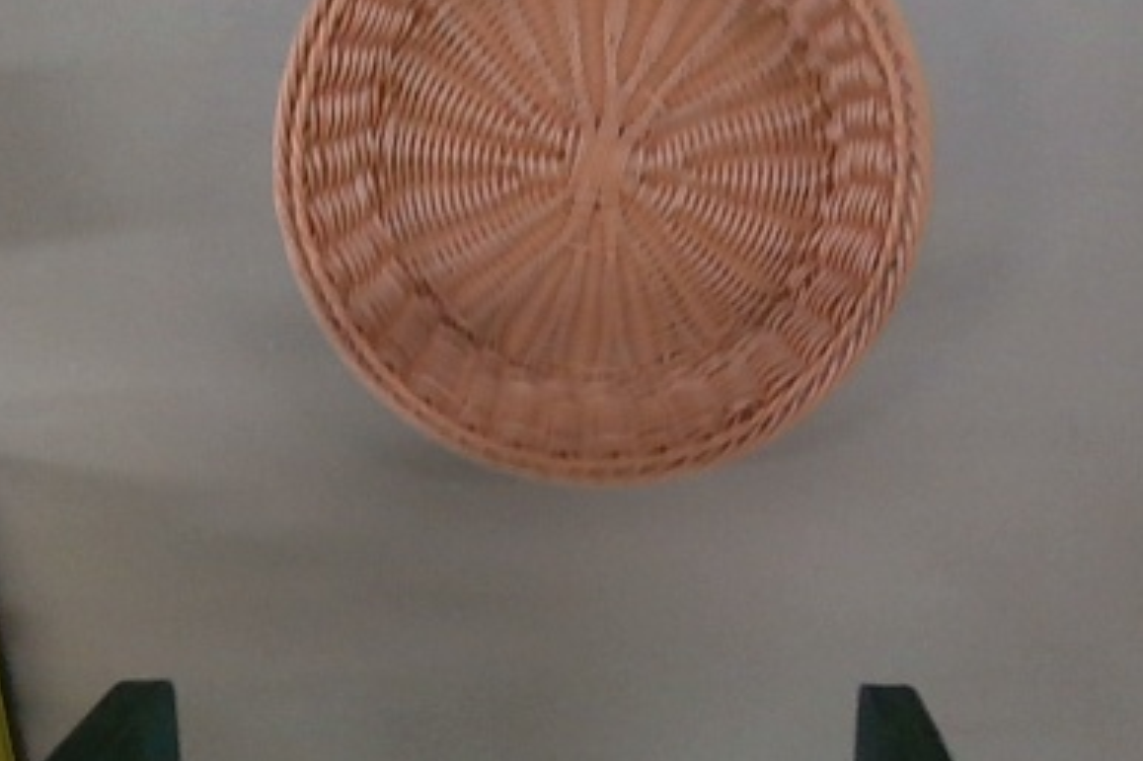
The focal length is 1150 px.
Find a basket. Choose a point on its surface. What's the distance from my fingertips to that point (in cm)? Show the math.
Where the fingertips would meet: at (526, 700), depth ≈ 16.3 cm
Basket: at (608, 131), depth ≈ 55.3 cm
Ahead = object depth − fingertip depth = 55.3 − 16.3 = 39.0 cm
Right of the fingertips ≈ 1.0 cm
Down from the fingertips ≈ -14.9 cm
Distance = √(ahead² + right² + down²) = √(39.0² + 1.0² + (-14.9)²) = 41.8 cm
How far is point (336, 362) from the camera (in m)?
0.59
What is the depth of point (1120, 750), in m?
0.65
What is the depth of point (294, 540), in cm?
61.8
